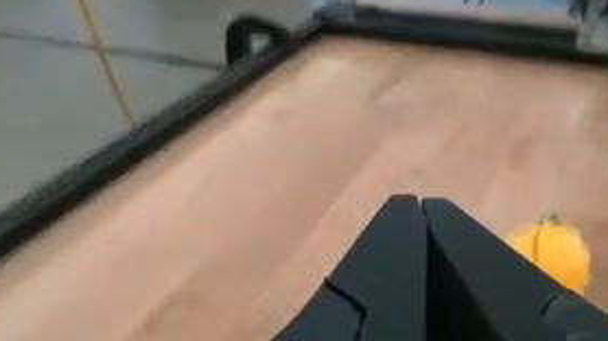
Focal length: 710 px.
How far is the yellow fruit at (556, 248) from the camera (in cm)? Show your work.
Actual size ≈ 3.9 cm
Endpoints: (527, 225), (589, 274)
Size in the image = √((589 - 527)² + (274 - 225)²) = 79 px
Depth = focal length · actual size / size in the image = 710 · 3.9 / 79 = 35.1 cm
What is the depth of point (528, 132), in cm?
57.8
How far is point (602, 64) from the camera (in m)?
0.713
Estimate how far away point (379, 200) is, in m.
0.489
